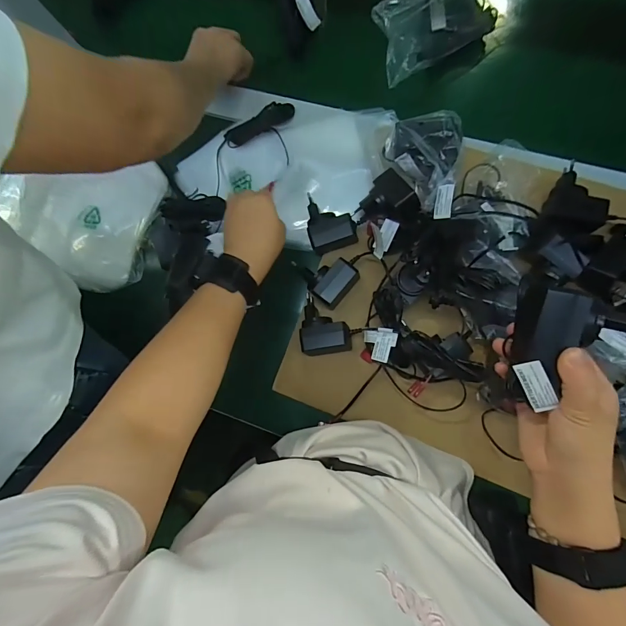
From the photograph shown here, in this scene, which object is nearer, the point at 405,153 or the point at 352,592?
the point at 352,592

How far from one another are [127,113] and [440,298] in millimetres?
333

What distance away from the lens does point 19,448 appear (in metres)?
0.325

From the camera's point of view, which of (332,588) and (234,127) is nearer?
(332,588)

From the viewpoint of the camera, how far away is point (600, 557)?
255 mm

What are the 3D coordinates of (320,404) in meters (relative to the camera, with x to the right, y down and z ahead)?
(0.010, 0.119, 0.479)

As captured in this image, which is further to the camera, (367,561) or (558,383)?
(558,383)

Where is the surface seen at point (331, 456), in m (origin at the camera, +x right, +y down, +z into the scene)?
(0.017, 0.133, 0.340)

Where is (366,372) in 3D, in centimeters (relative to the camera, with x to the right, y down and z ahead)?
(6.8, 7.6, 46.7)

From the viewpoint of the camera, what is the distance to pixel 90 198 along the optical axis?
0.532 metres

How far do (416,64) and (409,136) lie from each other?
0.534ft

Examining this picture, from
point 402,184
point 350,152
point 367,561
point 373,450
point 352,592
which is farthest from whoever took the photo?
point 350,152

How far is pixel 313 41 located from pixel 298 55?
0.030 metres

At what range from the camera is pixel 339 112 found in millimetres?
519

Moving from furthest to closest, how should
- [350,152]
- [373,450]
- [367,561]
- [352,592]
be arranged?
1. [350,152]
2. [373,450]
3. [367,561]
4. [352,592]

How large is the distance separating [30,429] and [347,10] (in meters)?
0.667

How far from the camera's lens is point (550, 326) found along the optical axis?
262 mm

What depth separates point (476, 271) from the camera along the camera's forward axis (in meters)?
0.409

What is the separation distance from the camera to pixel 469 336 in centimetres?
44.7

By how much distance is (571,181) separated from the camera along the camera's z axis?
1.427ft

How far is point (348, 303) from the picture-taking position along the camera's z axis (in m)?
0.487

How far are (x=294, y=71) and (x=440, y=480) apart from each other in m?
0.604

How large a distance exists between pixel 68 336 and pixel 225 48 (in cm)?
42.1
